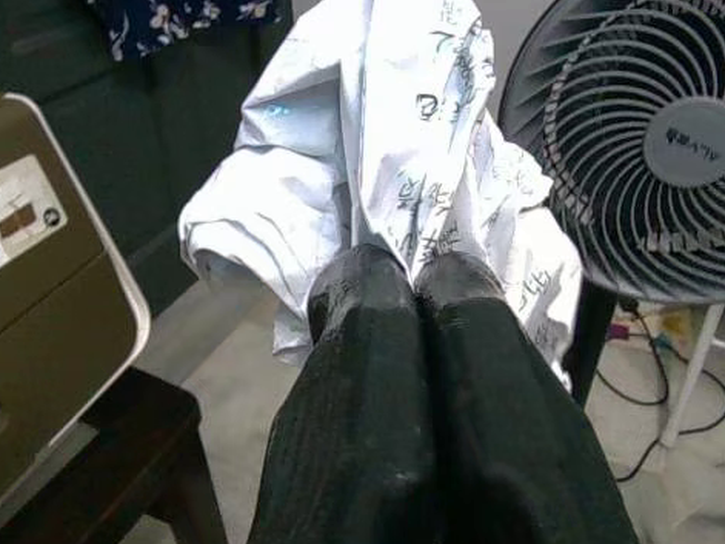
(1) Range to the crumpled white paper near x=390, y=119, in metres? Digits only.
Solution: 0.105
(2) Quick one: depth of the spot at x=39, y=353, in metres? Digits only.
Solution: 0.387
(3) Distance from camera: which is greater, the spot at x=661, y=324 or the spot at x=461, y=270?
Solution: spot at x=661, y=324
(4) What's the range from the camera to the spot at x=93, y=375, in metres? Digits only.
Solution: 0.427
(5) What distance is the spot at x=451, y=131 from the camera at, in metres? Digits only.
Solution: 0.110
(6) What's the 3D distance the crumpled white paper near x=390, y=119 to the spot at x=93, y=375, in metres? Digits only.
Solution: 0.385
